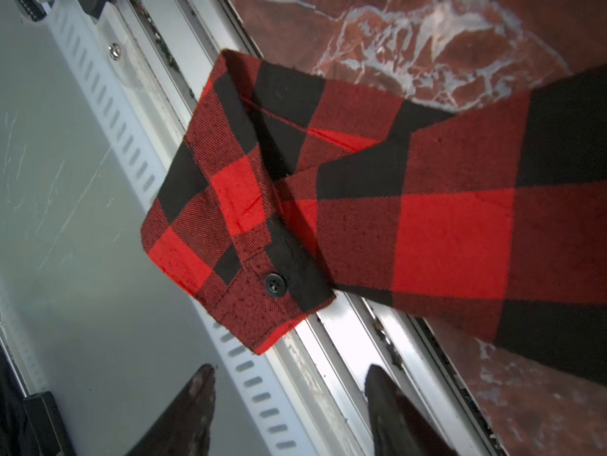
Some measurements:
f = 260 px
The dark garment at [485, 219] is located 0.093 meters from the end effector's fingertips.
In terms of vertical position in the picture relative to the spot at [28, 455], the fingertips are further up.
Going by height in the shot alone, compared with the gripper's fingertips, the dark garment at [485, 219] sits higher.
